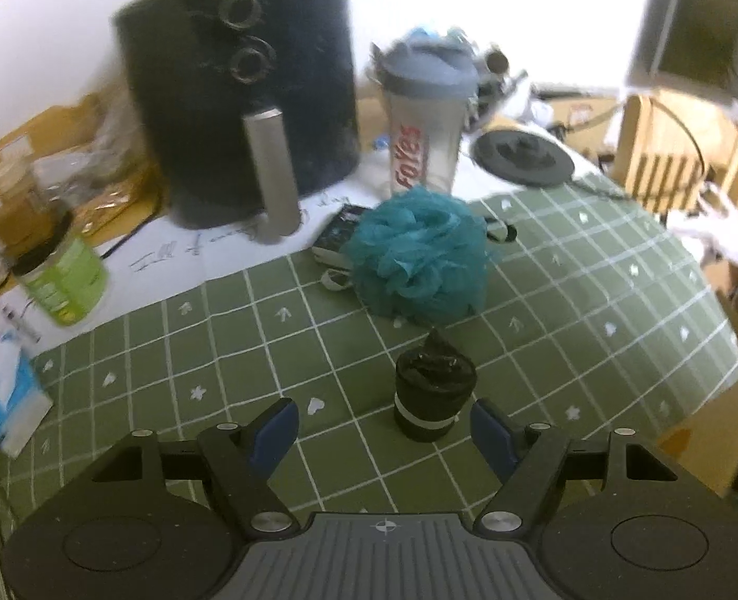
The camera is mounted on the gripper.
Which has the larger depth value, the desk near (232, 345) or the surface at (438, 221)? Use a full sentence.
Of the two, the desk near (232, 345) and the surface at (438, 221), the farther is the desk near (232, 345).
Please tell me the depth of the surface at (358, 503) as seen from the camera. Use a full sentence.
Relative to the camera, the surface at (358, 503) sits at a depth of 24.2 cm.
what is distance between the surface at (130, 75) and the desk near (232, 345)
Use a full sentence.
distance from the surface at (130, 75) to the desk near (232, 345) is roughly 27.7 cm
